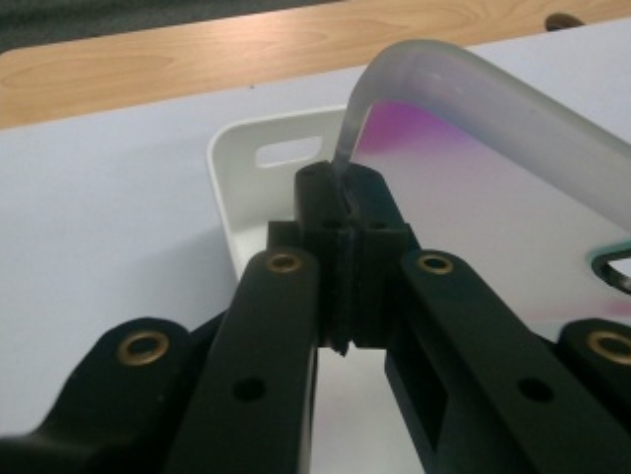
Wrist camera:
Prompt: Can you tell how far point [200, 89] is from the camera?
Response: Estimated at 36.0 centimetres.

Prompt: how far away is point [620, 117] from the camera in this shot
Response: I'd estimate 38.5 centimetres.

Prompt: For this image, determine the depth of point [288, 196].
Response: Around 28.5 centimetres.

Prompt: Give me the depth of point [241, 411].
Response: 5.1 centimetres from the camera.

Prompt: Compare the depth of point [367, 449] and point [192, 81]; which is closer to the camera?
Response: It looks like point [367, 449] is nearer.

